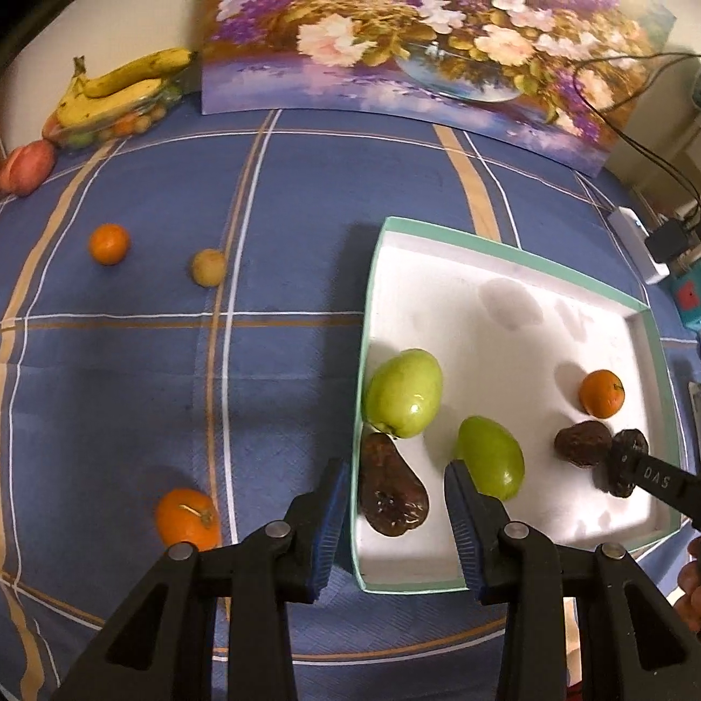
Prompt: I'm curious how wide the dark brown fruit @ (392, 495) is. (in centimetres)
Response: 3.1 cm

